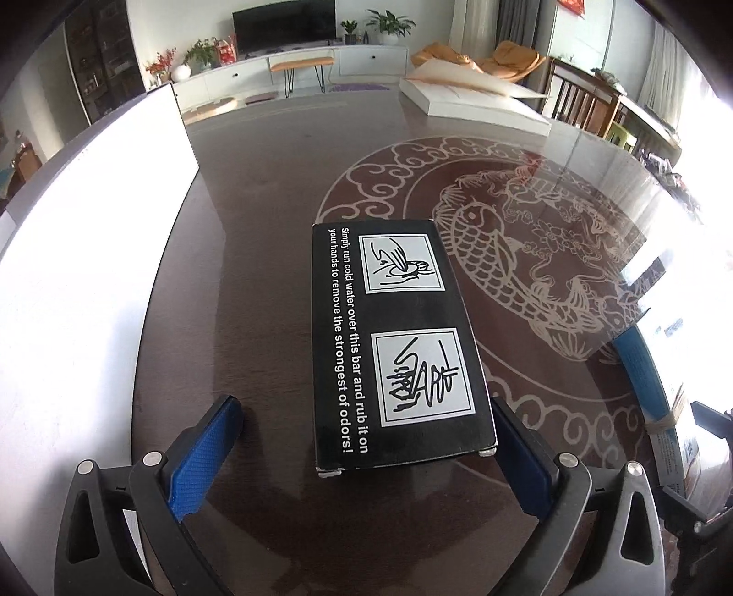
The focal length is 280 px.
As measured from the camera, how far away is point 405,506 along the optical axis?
4.18 inches

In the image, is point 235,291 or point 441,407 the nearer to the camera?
point 441,407

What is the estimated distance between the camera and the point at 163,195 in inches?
6.84

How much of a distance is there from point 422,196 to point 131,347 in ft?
0.76

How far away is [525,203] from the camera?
212 mm

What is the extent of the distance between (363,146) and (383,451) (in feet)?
0.90

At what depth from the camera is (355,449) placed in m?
0.09

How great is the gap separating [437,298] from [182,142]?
0.26 m

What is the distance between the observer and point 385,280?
0.12 metres

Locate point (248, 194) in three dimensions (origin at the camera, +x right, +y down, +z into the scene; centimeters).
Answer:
(-9.4, -10.5, 21.3)

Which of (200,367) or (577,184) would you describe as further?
(577,184)

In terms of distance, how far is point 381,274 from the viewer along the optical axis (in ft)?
0.40

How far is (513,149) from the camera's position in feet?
0.89

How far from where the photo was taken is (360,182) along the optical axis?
0.22m

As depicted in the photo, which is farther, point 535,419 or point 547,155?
point 547,155

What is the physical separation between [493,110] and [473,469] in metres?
0.43

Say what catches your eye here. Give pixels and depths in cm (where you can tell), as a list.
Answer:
- tall white panel [91, 229]
- black box [394, 339]: 10.6 cm

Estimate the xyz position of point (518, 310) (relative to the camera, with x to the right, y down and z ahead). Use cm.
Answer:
(9.8, -0.4, 15.6)
